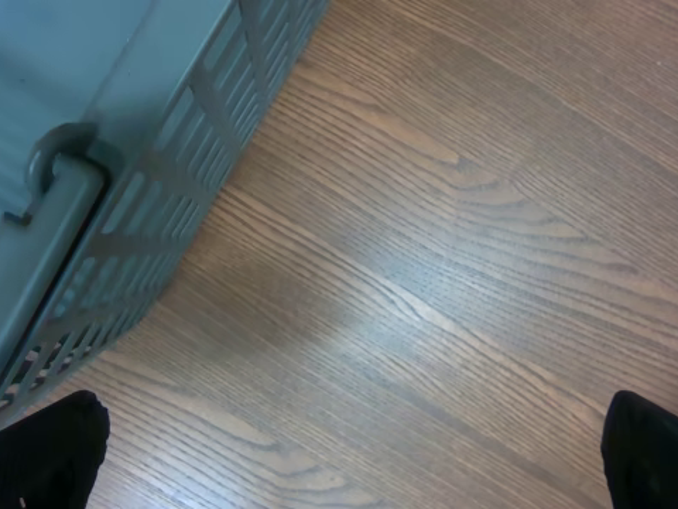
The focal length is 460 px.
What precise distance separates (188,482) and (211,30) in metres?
0.366

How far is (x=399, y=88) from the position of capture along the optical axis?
0.390 m

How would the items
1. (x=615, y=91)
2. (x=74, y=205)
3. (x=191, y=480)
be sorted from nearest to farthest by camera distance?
(x=74, y=205)
(x=191, y=480)
(x=615, y=91)

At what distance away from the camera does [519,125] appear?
0.395 m

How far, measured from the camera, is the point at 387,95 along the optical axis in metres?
0.390

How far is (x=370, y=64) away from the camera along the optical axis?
0.390 meters

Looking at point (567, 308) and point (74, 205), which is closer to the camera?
point (74, 205)

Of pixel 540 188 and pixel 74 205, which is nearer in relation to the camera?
pixel 74 205

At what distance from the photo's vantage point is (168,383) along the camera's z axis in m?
0.375

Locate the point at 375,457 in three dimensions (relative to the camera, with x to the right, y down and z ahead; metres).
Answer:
(0.030, 0.170, 0.383)

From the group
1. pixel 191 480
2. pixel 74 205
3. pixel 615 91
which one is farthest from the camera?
pixel 615 91

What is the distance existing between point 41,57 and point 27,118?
0.156 feet

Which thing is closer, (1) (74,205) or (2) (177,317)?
(1) (74,205)

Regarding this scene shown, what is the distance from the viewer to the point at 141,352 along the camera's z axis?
0.375 meters

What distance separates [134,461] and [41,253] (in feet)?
1.095

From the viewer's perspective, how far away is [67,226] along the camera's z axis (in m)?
0.105

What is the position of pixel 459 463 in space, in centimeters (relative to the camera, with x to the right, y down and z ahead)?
(10.3, 17.7, 38.6)

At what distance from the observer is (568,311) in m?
0.394

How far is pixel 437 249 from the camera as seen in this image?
15.31 inches

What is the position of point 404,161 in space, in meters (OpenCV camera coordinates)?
(0.056, -0.078, 0.389)

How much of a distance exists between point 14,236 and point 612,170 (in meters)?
0.437

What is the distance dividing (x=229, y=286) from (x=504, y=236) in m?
0.237

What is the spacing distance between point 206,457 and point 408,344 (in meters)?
0.191
